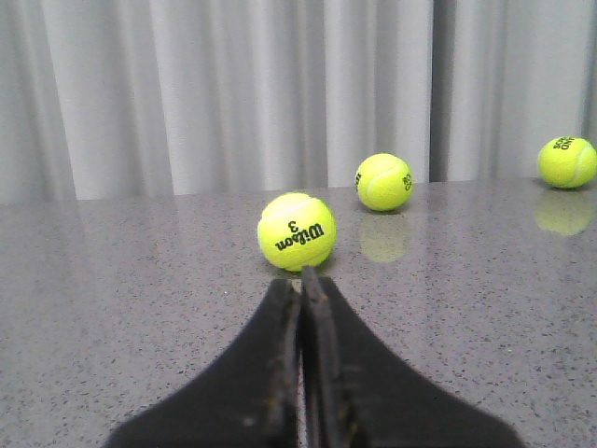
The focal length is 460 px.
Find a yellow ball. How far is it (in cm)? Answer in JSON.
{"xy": [297, 224], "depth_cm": 37.2}
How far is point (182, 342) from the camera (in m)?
0.309
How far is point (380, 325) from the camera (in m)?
0.314
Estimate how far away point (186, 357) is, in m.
0.293
